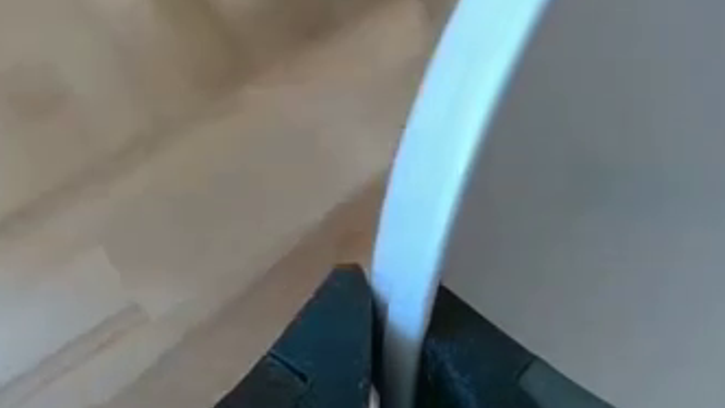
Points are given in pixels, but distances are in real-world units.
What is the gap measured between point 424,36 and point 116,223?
0.187m

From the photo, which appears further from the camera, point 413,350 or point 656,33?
point 656,33

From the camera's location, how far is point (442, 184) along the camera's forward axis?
83mm

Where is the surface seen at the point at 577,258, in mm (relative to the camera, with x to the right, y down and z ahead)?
(39, 10, 133)

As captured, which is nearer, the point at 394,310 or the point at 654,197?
the point at 394,310

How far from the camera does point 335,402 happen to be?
65 millimetres

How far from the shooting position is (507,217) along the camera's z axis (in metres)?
0.117

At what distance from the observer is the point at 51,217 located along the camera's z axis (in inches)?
12.50

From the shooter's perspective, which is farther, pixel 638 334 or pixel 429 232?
pixel 638 334

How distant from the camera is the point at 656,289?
15.2 cm

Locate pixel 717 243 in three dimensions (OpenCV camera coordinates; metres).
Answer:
(0.078, 0.009, 0.161)

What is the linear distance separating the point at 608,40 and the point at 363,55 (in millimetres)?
258

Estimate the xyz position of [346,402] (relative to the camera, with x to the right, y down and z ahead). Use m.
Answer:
(-0.002, 0.018, 0.065)

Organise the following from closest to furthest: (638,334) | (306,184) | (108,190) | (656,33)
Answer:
(656,33), (638,334), (108,190), (306,184)

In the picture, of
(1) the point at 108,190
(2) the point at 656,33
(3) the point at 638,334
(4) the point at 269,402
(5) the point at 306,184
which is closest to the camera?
(4) the point at 269,402

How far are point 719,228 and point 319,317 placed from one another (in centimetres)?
11.2

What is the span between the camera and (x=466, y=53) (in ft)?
0.274

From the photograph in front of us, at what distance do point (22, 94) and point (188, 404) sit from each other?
0.700ft

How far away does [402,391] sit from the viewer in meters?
0.089

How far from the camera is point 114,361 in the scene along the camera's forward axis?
12.80 inches

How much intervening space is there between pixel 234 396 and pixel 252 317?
0.941 ft

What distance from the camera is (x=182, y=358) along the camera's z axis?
0.335m

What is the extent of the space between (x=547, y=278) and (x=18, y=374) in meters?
0.270
